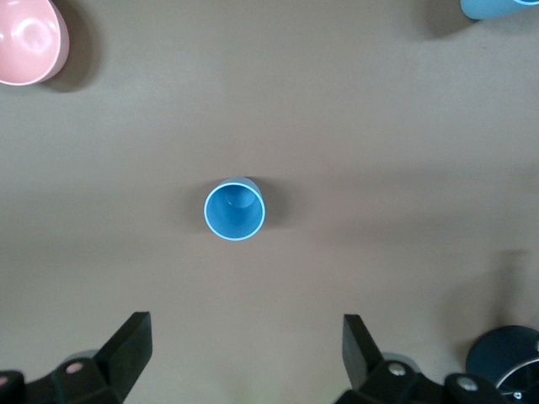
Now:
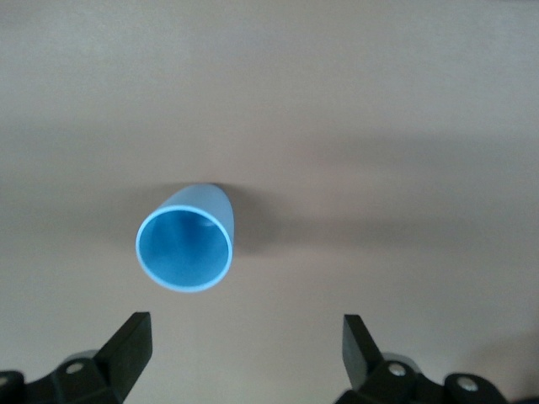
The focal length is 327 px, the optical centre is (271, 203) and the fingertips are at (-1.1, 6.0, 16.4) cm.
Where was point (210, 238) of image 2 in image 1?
[250, 207]
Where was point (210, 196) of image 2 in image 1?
[248, 180]
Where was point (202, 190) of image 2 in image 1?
[241, 178]
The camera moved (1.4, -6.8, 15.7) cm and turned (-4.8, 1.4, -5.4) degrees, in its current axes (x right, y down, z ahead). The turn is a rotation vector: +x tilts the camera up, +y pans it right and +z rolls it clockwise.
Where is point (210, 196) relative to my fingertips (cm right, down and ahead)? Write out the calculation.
Match in image 1: (248, 180)
Lens distortion: small
Corrected for the turn = (248, 180) rotated by (4.8, -1.4, 5.4) degrees = (243, 150)
Disparity in y = 150 − 196 = -46 px
Pixels from centre = 150 − 203 = -53 px
Depth = (focal length × move down − pixels from centre × move ahead) / disparity = (327 × (-6.8) − (-53) × 15.7) / (-46) = (-2223.6 − (-832.1)) / (-46) = -1391.5 / (-46) = 30.2 cm
Right of the camera = (x − centre x) × depth / focal length = (210 − 271) × 30.2 / 327 = -5.6 cm
Down from the camera = (y − centre y) × depth / focal length = (196 − 203) × 30.2 / 327 = -0.6 cm
From the fingertips = (right, down, depth) − fingertips = (-5.6, -0.6, 30.2) − (-1.1, 6.0, 16.4) = (-4.5, -6.6, 13.8) cm
Between the fingers? no
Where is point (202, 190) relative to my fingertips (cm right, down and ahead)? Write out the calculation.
Match in image 1: (241, 178)
Lens distortion: small
Corrected for the turn = (241, 178) rotated by (4.8, -1.4, 5.4) degrees = (236, 147)
Disparity in y = 147 − 190 = -43 px
Pixels from centre = 147 − 203 = -56 px
Depth = (focal length × move down − pixels from centre × move ahead) / disparity = (327 × (-6.8) − (-56) × 15.7) / (-43) = (-2223.6 − (-879.2)) / (-43) = -1344.4 / (-43) = 31.3 cm
Right of the camera = (x − centre x) × depth / focal length = (202 − 271) × 31.3 / 327 = -6.6 cm
Down from the camera = (y − centre y) × depth / focal length = (190 − 203) × 31.3 / 327 = -1.2 cm
From the fingertips = (right, down, depth) − fingertips = (-6.6, -1.2, 31.3) − (-1.1, 6.0, 16.4) = (-5.5, -7.2, 14.9) cm
Between the fingers? no
